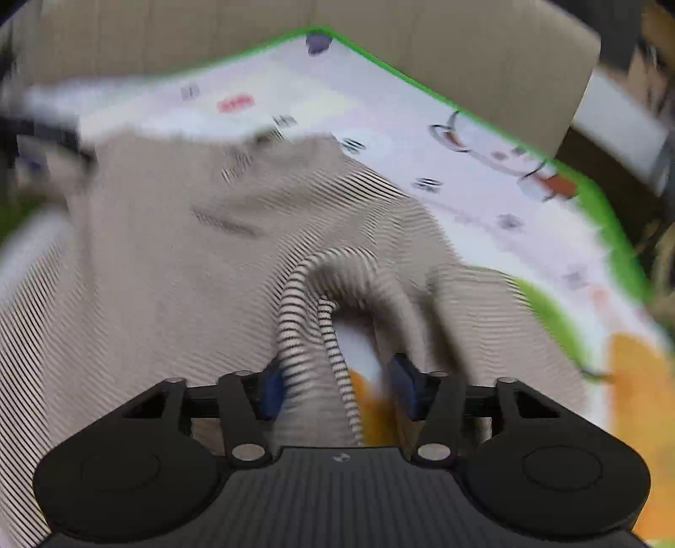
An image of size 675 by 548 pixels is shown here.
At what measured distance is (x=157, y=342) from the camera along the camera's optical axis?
13.3cm

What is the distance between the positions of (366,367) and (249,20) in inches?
24.32

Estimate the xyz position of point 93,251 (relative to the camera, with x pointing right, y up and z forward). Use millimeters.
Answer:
(-157, 20, 153)

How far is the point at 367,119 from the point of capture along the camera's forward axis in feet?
1.299

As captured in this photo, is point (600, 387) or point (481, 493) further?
point (600, 387)

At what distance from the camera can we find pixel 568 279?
10.74 inches

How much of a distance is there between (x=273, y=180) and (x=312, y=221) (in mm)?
44

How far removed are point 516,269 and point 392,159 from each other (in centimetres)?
18.3

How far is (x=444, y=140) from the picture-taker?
409 millimetres

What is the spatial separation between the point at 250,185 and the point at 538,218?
335 mm

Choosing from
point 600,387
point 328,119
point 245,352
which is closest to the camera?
point 245,352

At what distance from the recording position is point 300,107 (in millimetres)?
392

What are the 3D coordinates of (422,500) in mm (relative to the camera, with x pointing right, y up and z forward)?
(14, -37, 43)

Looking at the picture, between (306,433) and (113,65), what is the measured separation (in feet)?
2.799

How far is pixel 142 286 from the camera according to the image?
151 millimetres

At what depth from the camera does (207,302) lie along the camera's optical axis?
15.3cm

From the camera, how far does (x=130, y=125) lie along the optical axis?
31.5cm

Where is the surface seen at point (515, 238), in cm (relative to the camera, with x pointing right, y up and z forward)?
(18.2, 4.7, 28.9)

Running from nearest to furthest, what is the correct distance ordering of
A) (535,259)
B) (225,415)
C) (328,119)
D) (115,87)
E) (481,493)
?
(481,493) → (225,415) → (535,259) → (328,119) → (115,87)

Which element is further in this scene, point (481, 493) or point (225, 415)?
point (225, 415)

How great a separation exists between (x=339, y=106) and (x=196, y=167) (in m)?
0.281

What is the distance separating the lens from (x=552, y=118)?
1.454 ft

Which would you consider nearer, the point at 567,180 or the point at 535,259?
the point at 535,259
